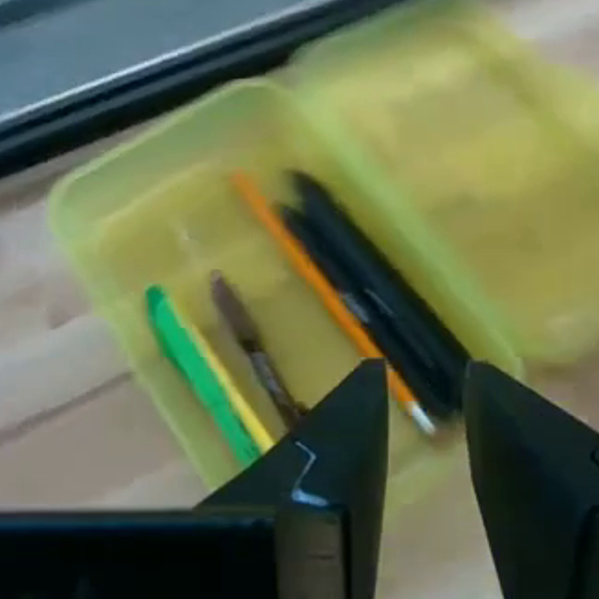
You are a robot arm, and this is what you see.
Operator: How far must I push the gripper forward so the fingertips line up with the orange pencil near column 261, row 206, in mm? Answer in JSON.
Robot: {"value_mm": 219}
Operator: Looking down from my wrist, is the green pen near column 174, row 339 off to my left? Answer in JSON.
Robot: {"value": true}
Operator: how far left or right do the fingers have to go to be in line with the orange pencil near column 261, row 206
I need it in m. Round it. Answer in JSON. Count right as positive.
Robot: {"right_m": -0.07}
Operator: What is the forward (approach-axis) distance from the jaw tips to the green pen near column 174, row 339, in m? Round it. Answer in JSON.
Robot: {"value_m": 0.16}
